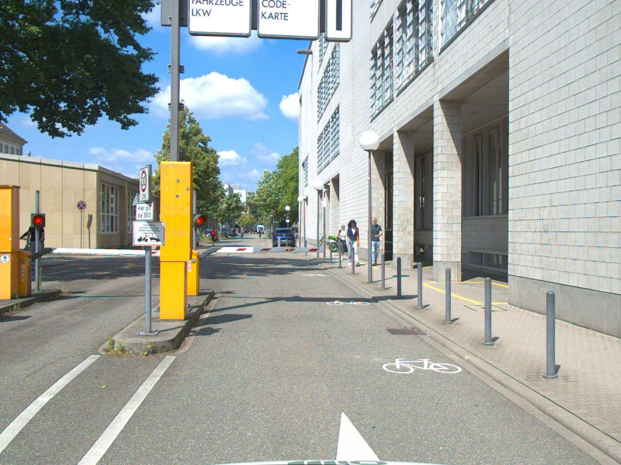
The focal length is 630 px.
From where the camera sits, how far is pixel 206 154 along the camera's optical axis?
5200 centimetres

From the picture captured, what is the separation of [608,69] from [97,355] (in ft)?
25.2

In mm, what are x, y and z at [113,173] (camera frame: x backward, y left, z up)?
(-40421, 12772, 3644)

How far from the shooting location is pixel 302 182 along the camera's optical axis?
7628 cm

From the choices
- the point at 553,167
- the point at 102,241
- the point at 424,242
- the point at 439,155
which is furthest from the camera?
the point at 102,241

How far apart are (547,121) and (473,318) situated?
343 cm

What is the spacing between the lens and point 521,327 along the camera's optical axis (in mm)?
9428

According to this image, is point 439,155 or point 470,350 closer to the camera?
point 470,350

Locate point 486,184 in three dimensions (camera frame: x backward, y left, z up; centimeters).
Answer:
(-2099, -588, 154)

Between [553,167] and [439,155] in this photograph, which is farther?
[439,155]

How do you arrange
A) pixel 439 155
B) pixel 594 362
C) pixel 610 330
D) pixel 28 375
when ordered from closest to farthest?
pixel 28 375, pixel 594 362, pixel 610 330, pixel 439 155

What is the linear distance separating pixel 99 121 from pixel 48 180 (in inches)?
515

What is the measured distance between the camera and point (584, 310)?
9.42m

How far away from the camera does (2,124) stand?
25780 mm

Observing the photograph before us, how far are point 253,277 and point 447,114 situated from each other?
7.14m

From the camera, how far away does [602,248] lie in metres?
8.94

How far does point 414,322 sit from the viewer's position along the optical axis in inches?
406

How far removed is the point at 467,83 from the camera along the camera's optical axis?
15.1m

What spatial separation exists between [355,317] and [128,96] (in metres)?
15.3

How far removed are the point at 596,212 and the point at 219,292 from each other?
27.2 ft

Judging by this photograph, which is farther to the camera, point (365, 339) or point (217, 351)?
point (365, 339)

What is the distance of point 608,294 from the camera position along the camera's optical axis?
8793 mm

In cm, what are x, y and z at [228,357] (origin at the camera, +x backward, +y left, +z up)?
(-737, 97, -141)
